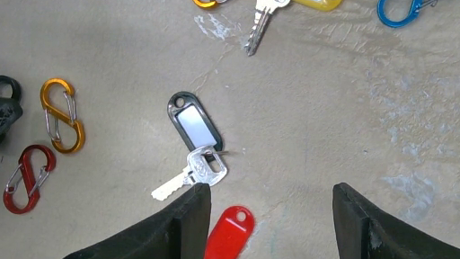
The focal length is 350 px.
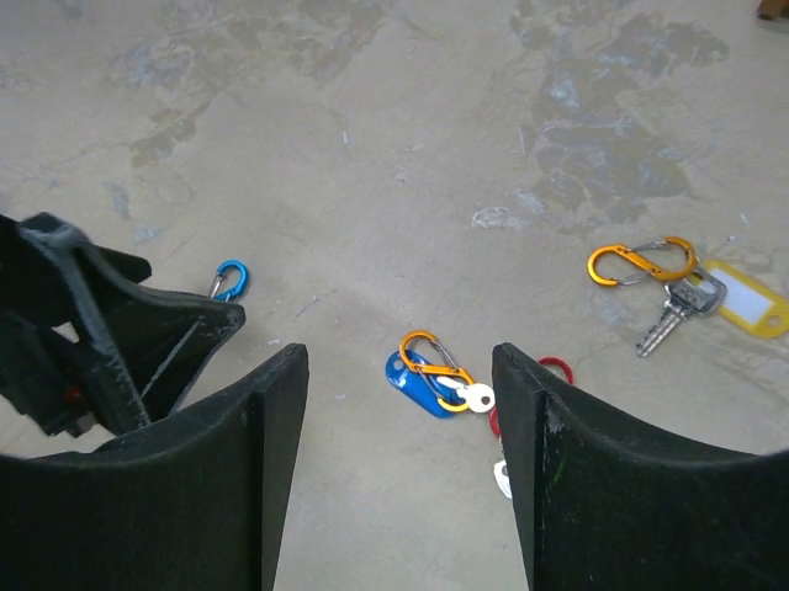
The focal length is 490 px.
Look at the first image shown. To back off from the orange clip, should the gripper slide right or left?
right

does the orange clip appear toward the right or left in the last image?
right

